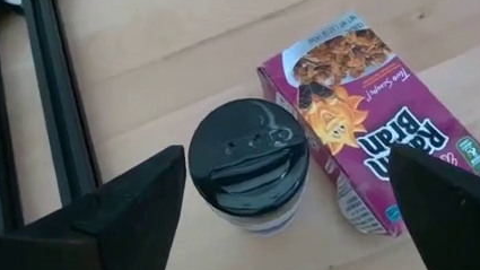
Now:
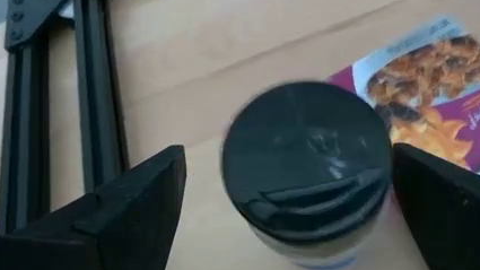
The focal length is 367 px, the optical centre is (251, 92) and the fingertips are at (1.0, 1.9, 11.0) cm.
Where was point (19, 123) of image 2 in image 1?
out of view
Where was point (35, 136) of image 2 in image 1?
out of view
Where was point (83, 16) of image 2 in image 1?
[31, 3]
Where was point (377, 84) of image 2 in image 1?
[301, 68]
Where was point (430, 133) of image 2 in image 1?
[339, 105]
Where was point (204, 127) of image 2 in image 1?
[161, 104]
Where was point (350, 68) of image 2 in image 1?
[280, 55]
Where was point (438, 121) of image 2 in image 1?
[345, 96]
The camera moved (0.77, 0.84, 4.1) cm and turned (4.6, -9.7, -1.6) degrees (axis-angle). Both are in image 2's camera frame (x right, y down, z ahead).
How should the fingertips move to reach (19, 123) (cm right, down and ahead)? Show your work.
Match in image 1: out of view, so can't triangulate
Estimated depth ≈ 25.4 cm
Right of the camera ≈ -16.2 cm
Down from the camera ≈ 2.2 cm
From the fingertips = (right, down, depth) − fingertips = (-16.2, 2.2, 25.4) − (1.0, 1.9, 11.0) = (-17.2, 0.3, 14.4) cm
Between the fingers? no
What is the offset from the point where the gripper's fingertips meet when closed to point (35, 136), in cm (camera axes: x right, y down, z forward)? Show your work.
Match in image 1: out of view, so can't triangulate
Estimated depth ≈ 24.8 cm
Right of the camera ≈ -14.8 cm
Down from the camera ≈ 3.0 cm
From the fingertips = (right, down, depth) − fingertips = (-14.8, 3.0, 24.8) − (1.0, 1.9, 11.0) = (-15.8, 1.1, 13.8) cm
Between the fingers? no
